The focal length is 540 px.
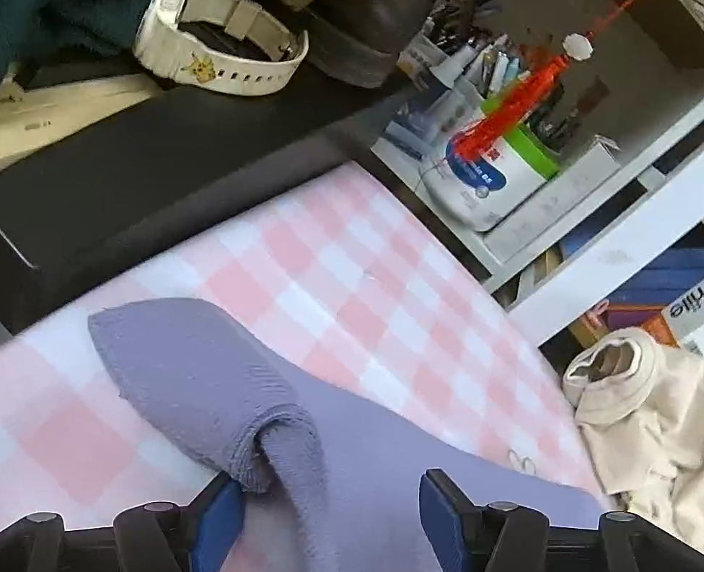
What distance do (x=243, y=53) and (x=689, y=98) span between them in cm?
39.1

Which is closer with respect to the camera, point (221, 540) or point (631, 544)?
point (631, 544)

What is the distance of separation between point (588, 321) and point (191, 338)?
34.9 centimetres

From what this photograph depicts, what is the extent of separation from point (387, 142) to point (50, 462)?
401mm

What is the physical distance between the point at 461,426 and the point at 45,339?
0.207 metres

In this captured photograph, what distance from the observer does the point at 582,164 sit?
16.98 inches

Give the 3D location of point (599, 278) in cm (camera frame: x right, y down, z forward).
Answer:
(19.1, -1.0, 38.7)

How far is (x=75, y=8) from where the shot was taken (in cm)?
18.9

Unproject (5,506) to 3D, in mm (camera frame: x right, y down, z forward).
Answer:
(-89, 53, 108)

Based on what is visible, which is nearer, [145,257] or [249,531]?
[249,531]

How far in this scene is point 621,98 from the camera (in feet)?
1.661

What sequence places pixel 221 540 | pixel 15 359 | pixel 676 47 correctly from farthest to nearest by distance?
pixel 676 47 → pixel 15 359 → pixel 221 540

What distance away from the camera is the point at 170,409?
0.152 meters

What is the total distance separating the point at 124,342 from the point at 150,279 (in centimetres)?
3.8

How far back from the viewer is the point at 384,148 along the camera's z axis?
46.4 centimetres

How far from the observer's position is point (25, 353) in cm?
13.9

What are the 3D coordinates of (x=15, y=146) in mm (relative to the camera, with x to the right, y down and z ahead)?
(-123, -56, 167)

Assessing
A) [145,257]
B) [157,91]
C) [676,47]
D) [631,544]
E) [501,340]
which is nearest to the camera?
[631,544]

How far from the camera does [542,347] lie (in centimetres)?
42.3

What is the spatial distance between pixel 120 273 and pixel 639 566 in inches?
7.55

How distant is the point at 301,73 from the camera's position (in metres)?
0.294

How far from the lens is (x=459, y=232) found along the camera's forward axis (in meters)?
0.473

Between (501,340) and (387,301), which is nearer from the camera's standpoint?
(387,301)
